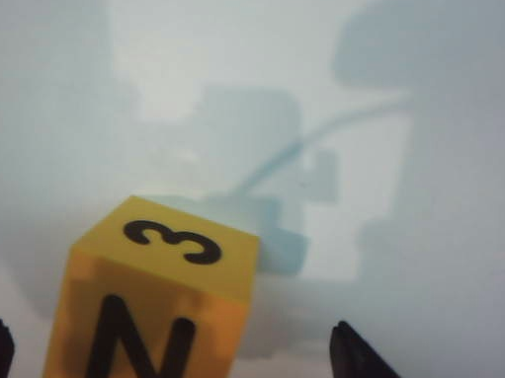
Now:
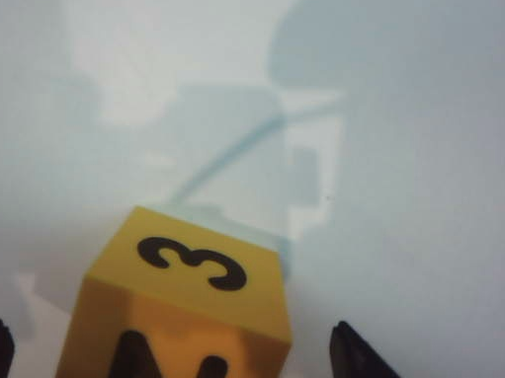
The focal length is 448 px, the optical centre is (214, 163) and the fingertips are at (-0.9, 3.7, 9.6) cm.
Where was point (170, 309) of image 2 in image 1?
[144, 276]
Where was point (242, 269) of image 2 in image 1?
[219, 248]
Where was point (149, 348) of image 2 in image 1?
[128, 311]
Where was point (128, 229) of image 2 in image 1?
[118, 214]
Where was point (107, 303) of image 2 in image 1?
[90, 270]
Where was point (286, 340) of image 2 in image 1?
[245, 304]
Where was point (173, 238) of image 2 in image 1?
[158, 221]
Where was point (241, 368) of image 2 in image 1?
[208, 329]
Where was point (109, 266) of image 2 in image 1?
[93, 241]
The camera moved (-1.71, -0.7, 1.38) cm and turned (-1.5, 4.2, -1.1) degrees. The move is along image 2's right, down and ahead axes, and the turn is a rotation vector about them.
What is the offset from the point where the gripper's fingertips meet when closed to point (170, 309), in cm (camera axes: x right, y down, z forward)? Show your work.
In image 1: (144, 276)
Lens distortion: small
With the camera's turn undone = (144, 276) rotated by (1.5, -4.2, 1.1) degrees = (108, 263)
Parallax in x = 108 - 170 = -62 px
Pixels from centre = 108 - 214 = -106 px
Depth = (focal length * move right - pixels from centre * move ahead) / parallax = (448 * (-1.71) - (-106) * 1.38) / (-62) = (-766.08 - (-146.28)) / (-62) = -619.8 / (-62) = 10.0 cm
Right of the camera = (x - centre x) * depth / focal length = (170 - 214) * 10.0 / 448 = -1.0 cm
Down from the camera = (y - centre y) * depth / focal length = (309 - 163) * 10.0 / 448 = 3.3 cm
From the fingertips = (right, down, depth) - fingertips = (-1.0, 3.3, 10.0) - (-0.9, 3.7, 9.6) = (-0.1, -0.4, 0.4) cm
Would the fingertips close on that exact spot? maybe
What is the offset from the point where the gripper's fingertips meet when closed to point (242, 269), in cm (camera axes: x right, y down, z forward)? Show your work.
In image 1: (219, 248)
Lens distortion: small
With the camera's turn undone = (219, 248) rotated by (1.5, -4.2, 1.1) degrees = (185, 236)
Parallax in x = 185 - 242 = -57 px
Pixels from centre = 185 - 214 = -29 px
Depth = (focal length * move right - pixels from centre * move ahead) / parallax = (448 * (-1.71) - (-29) * 1.38) / (-57) = (-766.08 - (-40.02)) / (-57) = -726.06 / (-57) = 12.7 cm
Right of the camera = (x - centre x) * depth / focal length = (242 - 214) * 12.7 / 448 = 0.8 cm
Down from the camera = (y - centre y) * depth / focal length = (269 - 163) * 12.7 / 448 = 3.0 cm
From the fingertips = (right, down, depth) - fingertips = (0.8, 3.0, 12.7) - (-0.9, 3.7, 9.6) = (1.7, -0.7, 3.1) cm
Would the fingertips close on that exact spot? no
